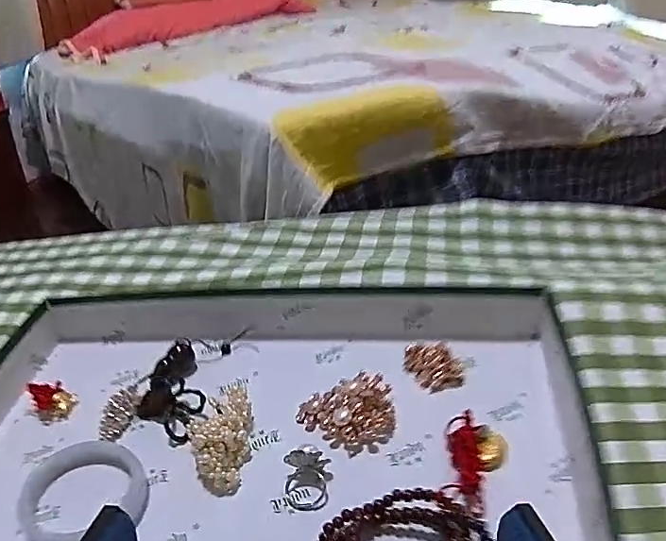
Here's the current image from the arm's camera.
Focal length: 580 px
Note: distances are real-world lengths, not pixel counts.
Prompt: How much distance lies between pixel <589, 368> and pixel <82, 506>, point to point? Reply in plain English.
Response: It's about 28.3 centimeters.

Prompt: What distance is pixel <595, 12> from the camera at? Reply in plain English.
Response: The depth is 156.3 centimeters.

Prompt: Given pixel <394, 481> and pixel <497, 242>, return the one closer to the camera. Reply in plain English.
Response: The closer one is pixel <394, 481>.

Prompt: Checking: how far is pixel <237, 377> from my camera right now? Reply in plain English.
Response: 32.8 centimeters.

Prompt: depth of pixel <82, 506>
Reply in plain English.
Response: I'd say 24.8 centimeters.

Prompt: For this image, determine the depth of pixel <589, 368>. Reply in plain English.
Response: The depth is 30.8 centimeters.

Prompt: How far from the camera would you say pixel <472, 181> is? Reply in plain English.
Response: I'd estimate 70.0 centimeters.

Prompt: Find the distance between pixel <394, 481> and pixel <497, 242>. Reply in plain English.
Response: They're about 28.6 centimeters apart.

